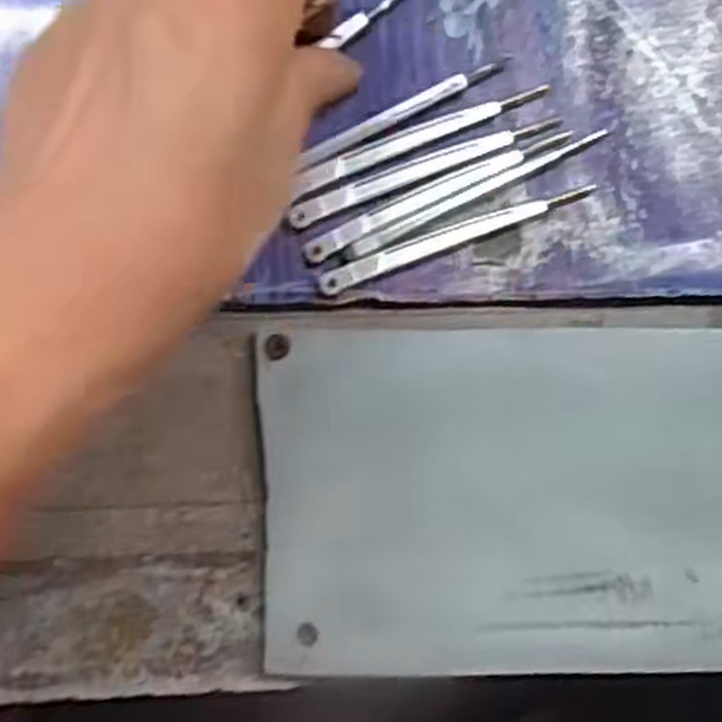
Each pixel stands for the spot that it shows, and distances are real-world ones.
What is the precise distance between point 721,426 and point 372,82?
142 mm

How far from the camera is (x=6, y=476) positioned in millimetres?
206

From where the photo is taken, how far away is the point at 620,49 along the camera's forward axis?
27.9 centimetres

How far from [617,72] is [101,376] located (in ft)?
0.575

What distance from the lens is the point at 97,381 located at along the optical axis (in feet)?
0.681

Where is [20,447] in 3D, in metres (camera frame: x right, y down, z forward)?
(-0.068, 0.016, 0.204)

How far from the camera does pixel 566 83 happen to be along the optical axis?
0.280m

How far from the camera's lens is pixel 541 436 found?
0.269 meters

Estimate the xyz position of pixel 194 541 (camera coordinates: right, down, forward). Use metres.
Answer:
(-0.046, 0.049, 0.284)

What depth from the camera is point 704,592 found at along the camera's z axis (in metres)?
0.270

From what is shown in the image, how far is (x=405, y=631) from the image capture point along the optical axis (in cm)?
27.3

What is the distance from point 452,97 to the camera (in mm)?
279

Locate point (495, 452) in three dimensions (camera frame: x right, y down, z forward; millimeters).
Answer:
(38, 25, 271)

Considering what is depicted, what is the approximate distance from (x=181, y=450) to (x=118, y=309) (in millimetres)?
85

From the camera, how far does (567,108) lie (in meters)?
0.280

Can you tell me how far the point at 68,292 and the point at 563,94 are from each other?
0.519 ft

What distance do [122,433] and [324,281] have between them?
0.072 metres
